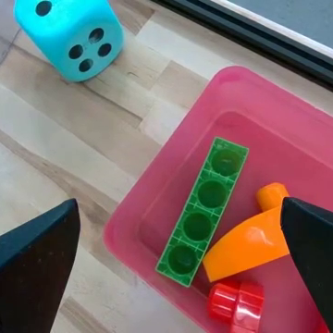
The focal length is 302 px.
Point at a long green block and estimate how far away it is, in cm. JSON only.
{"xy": [202, 219], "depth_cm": 25.8}
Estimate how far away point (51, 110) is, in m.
0.346
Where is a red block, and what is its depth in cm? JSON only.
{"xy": [236, 302], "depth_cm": 21.4}
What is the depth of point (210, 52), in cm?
33.1
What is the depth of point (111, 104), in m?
0.336
